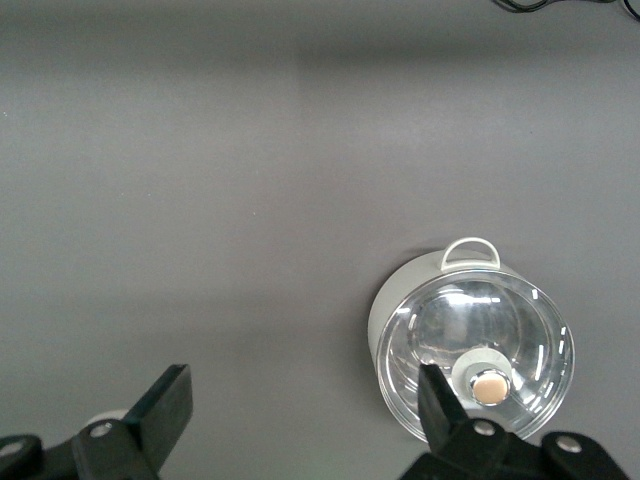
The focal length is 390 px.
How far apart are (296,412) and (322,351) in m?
0.117

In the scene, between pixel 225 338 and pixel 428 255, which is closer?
pixel 428 255

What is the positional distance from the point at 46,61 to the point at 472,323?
2.443ft

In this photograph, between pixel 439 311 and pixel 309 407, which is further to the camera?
pixel 309 407

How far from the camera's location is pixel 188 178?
589 mm

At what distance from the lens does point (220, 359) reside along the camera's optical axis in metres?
0.631

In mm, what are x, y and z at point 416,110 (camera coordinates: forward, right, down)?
(557, 135, -189)

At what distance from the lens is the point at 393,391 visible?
0.489m

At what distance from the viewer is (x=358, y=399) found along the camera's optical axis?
0.631 metres

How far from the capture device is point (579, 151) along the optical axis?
1.820 feet

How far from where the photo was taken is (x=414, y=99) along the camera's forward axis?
1.822ft

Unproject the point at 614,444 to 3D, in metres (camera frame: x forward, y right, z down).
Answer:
(0.622, 0.472, 0.329)

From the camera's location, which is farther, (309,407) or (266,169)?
(309,407)

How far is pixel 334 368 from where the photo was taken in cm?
62.5

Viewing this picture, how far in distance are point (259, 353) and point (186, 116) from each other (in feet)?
1.264

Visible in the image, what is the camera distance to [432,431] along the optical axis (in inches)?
5.03

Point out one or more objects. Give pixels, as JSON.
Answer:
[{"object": "pot", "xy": [469, 350]}]

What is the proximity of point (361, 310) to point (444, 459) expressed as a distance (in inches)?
20.56
